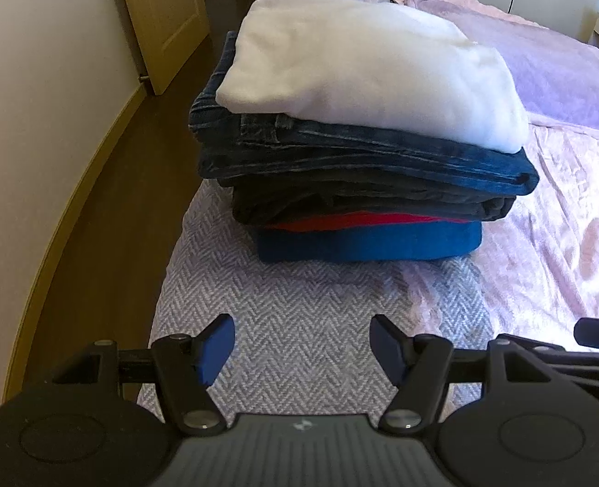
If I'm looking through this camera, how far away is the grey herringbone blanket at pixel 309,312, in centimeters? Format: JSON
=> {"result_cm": 33.7}
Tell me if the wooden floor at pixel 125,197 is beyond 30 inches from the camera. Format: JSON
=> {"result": true}
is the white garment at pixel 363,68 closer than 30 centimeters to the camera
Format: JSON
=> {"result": true}
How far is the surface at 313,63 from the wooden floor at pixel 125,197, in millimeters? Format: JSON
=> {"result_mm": 1198}
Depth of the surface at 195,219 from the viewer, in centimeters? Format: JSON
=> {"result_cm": 39.4}
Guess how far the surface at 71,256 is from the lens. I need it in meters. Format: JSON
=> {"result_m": 1.071}
